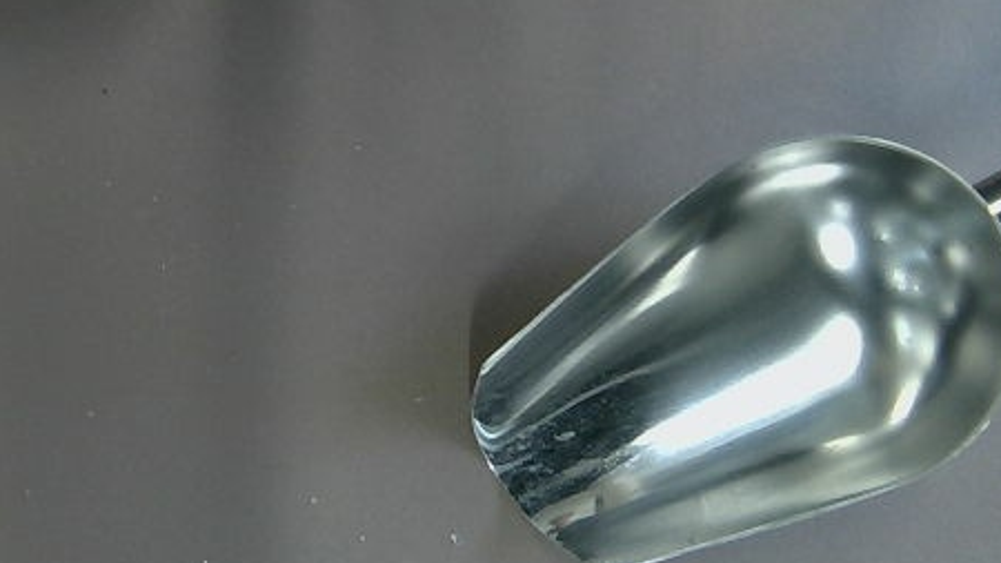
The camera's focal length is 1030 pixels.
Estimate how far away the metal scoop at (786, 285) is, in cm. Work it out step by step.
Actual span ≈ 9.7 cm
Edge pixels: (745, 159), (858, 499)
Span in pixels = sqrt((858 - 745)^2 + (499 - 159)^2) = 358 px
Distance = focal length * actual span / span in pixels = 1030 * 9.7 / 358 = 27.9 cm
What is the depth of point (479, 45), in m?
0.306
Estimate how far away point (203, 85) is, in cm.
30.7
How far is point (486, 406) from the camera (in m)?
0.295
